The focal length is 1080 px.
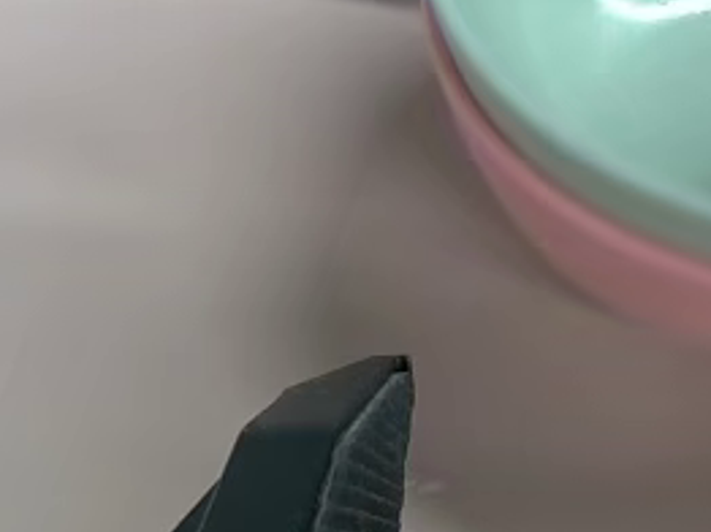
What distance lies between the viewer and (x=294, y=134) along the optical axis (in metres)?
0.240

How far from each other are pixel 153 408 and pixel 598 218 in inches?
3.84

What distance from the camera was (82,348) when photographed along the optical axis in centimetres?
21.6

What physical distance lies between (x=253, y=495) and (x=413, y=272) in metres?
0.144

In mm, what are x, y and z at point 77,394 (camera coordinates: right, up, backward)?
(-51, -24, -211)

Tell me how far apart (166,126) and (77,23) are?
1.66 inches

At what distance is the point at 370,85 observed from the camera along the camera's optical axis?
0.803 ft

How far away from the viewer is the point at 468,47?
157mm

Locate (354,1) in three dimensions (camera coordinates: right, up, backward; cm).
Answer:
(0.0, 6.3, -26.0)

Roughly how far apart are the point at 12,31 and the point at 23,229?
0.195ft

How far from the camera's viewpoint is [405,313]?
211mm

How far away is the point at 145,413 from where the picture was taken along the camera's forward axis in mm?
206

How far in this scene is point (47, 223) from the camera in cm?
23.4

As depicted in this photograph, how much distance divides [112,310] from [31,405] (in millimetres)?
23

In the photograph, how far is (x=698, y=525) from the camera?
178mm

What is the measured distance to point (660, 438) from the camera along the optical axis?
0.618 ft

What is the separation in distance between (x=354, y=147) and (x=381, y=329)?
0.046 metres

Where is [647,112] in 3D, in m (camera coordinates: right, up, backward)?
(0.062, 0.033, -0.224)
